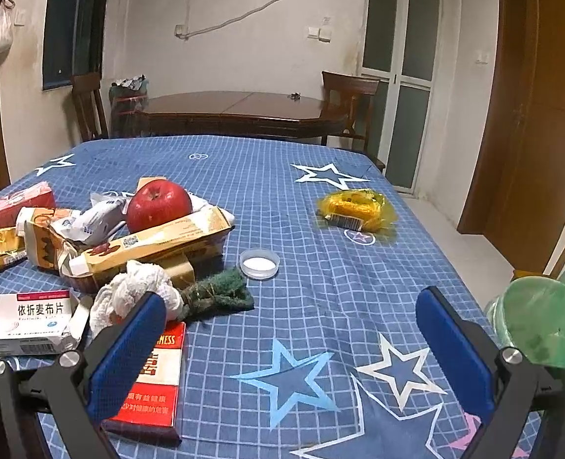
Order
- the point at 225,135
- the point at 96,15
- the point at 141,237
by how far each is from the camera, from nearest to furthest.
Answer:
the point at 141,237, the point at 225,135, the point at 96,15

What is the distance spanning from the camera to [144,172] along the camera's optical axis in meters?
0.535

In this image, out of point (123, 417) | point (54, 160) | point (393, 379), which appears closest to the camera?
point (123, 417)

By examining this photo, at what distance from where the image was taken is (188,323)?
25.1cm

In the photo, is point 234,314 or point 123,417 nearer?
point 123,417

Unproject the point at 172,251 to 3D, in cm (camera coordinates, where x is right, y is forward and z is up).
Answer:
(-10.5, 27.6, -2.1)

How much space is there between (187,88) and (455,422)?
98.28 inches

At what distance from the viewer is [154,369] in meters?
0.182

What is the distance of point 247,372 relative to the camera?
0.212 metres

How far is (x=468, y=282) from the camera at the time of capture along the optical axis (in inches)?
56.62

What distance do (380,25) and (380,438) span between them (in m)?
2.528

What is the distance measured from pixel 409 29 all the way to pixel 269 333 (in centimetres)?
254.1

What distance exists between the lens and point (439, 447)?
0.492 ft

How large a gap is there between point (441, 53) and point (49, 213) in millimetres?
2635

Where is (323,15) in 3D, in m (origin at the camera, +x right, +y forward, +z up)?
(0.291, 1.828, 1.588)

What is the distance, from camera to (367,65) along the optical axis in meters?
2.050

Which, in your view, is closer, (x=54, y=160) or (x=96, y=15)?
(x=54, y=160)

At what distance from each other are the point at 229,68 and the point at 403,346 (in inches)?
90.84

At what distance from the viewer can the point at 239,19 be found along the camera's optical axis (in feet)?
6.127

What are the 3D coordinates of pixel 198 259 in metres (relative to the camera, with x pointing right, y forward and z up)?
(-0.090, 0.318, -0.032)

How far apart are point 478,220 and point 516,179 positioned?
17.57 inches

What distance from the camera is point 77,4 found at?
51.79 inches

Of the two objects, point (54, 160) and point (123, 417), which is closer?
point (123, 417)
